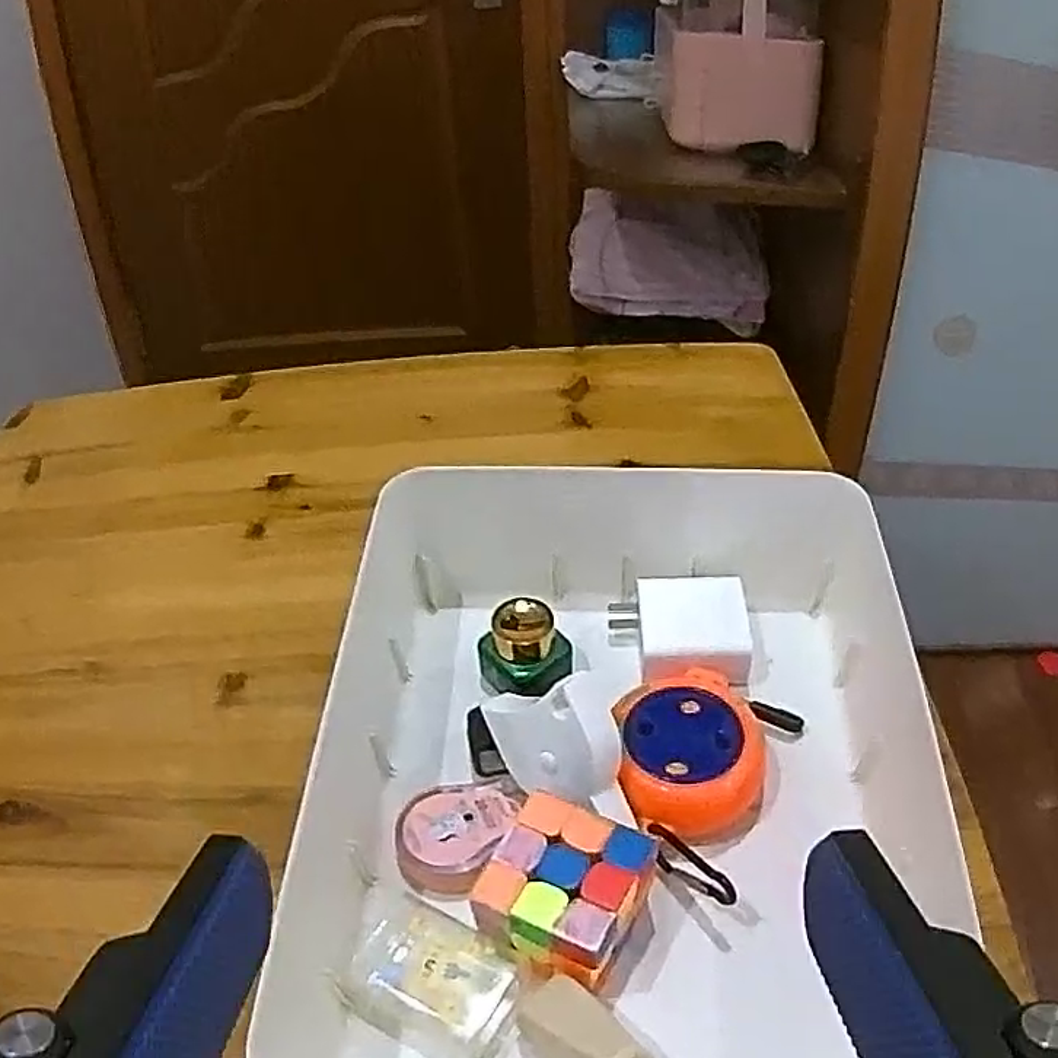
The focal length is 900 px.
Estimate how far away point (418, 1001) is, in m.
0.32
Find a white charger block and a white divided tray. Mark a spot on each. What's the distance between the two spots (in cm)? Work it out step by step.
White charger block: at (694, 622), depth ≈ 44.1 cm
White divided tray: at (894, 628), depth ≈ 37.0 cm
Gap in the image plane ≈ 7.7 cm
Depth gap = 44.1 - 37.0 = 7.1 cm
Distance = √(gap in the image plane² + depth gap²) = √(7.7² + 7.1²) = 10.5 cm
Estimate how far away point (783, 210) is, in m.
1.10
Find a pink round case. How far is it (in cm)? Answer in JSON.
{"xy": [453, 832], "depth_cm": 38.0}
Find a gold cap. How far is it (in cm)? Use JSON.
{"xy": [522, 646], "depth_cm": 42.3}
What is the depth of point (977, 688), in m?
1.25
